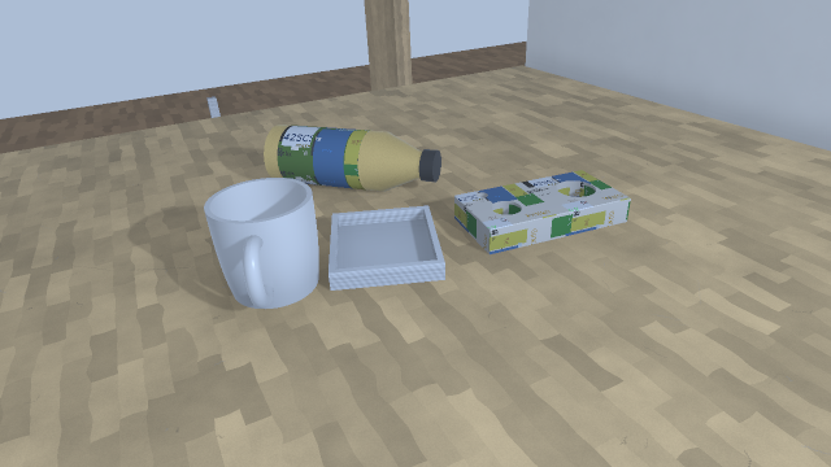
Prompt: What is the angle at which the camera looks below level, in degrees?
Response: About 29 degrees.

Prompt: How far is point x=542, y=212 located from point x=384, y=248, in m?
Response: About 0.13 m.

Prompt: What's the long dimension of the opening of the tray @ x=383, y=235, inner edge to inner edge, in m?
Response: About 0.08 m.

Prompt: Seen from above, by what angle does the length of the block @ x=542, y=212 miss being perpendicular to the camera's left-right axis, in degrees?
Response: About 71 degrees.

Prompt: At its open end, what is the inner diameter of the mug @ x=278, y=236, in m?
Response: About 0.06 m.

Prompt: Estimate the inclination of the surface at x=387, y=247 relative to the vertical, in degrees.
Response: About 90 degrees.

